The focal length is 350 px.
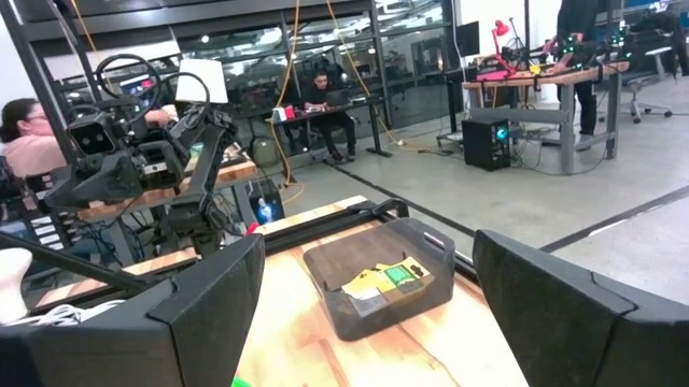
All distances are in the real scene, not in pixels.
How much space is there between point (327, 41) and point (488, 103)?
222.5 cm

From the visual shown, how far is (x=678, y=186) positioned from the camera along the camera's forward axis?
2.27 metres

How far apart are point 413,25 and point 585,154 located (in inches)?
109.98

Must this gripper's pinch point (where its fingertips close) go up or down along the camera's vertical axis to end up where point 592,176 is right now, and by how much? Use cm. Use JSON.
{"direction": "up", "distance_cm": 12.2}

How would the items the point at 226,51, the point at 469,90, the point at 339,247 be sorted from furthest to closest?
the point at 226,51 > the point at 469,90 > the point at 339,247

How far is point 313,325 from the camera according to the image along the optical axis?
1.624 ft

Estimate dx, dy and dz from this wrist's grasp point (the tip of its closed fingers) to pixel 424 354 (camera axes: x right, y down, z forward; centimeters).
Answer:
(8.6, 17.4, 29.8)

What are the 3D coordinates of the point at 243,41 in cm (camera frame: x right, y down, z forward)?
(-121.3, -183.4, 427.4)

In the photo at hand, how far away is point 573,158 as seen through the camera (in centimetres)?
288.0

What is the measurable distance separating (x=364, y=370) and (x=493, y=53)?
385.3 centimetres

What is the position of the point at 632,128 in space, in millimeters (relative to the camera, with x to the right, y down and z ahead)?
(3030, -646, 3603)

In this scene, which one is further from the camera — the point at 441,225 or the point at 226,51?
the point at 226,51

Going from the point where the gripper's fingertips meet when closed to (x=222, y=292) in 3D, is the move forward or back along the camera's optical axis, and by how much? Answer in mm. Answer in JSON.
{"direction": "back", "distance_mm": 33}

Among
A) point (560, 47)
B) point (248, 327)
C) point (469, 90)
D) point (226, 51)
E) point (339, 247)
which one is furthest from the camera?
point (226, 51)

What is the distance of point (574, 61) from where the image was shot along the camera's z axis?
2.60 m

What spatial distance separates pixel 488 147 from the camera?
3186mm

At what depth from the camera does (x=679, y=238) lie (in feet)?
5.79

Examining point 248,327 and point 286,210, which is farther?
point 286,210

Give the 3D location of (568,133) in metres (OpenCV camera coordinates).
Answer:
(1.826, -0.455, 2.789)

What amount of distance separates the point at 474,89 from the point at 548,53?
2.406 ft

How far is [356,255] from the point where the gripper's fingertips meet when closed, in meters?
0.47

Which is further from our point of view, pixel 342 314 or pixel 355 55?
pixel 355 55

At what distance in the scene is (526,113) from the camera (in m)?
2.99

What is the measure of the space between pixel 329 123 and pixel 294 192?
108.7cm

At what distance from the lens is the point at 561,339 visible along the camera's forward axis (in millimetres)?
71

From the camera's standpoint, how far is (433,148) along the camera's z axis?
4286mm

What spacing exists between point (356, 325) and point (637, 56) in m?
4.76
